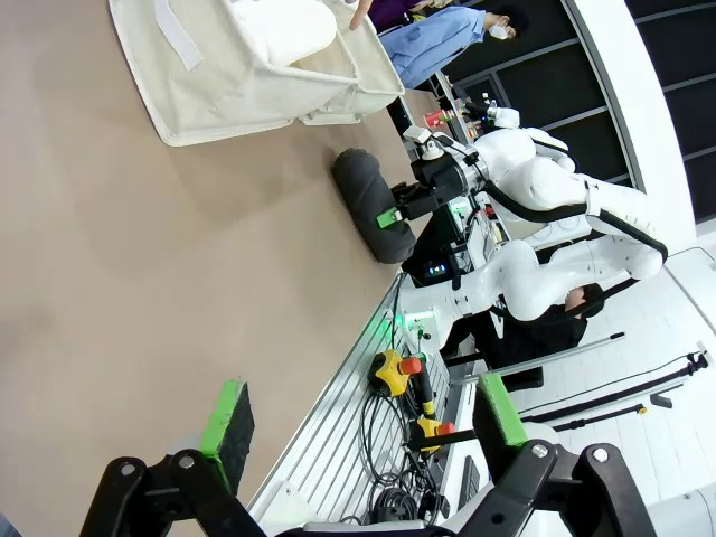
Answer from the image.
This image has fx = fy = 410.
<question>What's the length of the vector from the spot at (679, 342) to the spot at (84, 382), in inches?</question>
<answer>141.5 inches.</answer>
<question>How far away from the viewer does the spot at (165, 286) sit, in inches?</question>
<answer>12.7 inches.</answer>
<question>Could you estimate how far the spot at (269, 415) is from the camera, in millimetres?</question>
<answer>382 millimetres.</answer>
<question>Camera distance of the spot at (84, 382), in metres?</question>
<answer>0.233 metres.</answer>
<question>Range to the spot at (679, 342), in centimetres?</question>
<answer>248.3 centimetres.</answer>
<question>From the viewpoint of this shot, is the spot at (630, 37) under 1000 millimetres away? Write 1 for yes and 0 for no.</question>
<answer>0</answer>
